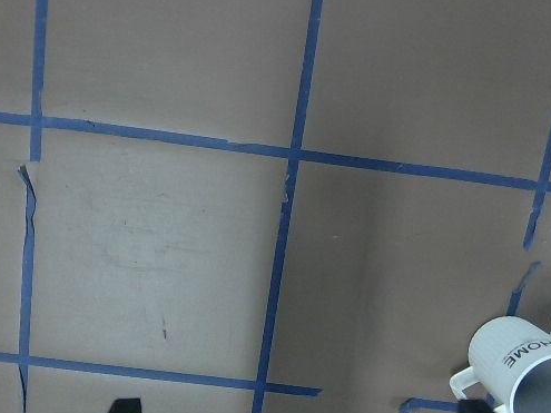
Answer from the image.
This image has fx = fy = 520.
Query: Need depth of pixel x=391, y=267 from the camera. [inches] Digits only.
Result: 20.3
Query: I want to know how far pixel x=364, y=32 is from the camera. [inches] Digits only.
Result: 18.9
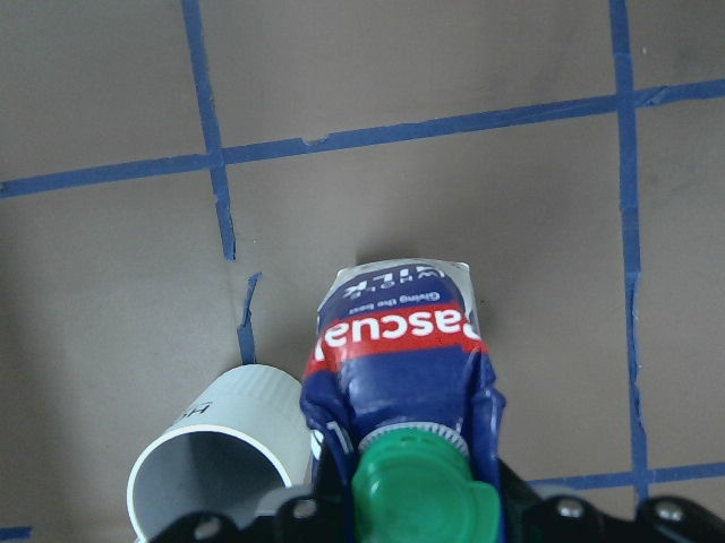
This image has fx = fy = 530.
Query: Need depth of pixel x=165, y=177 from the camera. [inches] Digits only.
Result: 12.8
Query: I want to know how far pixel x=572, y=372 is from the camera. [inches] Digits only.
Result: 13.2
